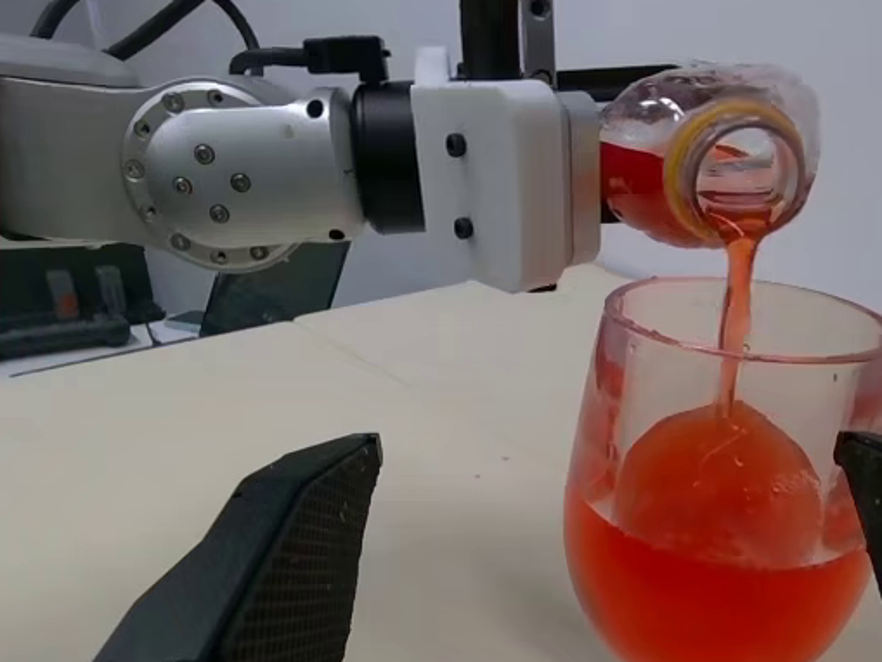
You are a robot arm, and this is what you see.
Width of the bottle greater than 10cm?
no
please estimate depth for the bottle
[cm]
15.9cm
